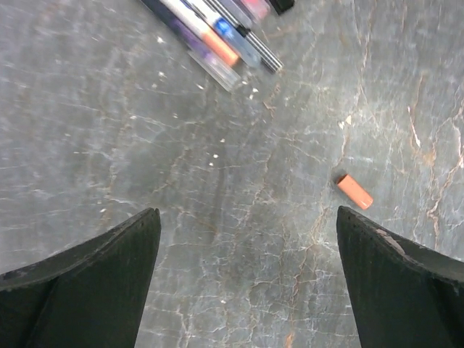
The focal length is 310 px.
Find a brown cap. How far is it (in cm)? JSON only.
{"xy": [347, 184], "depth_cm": 24.6}
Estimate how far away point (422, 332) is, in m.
0.075
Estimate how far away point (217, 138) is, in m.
0.251
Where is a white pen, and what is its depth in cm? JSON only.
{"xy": [220, 25], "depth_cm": 23.1}
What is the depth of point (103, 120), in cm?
24.9
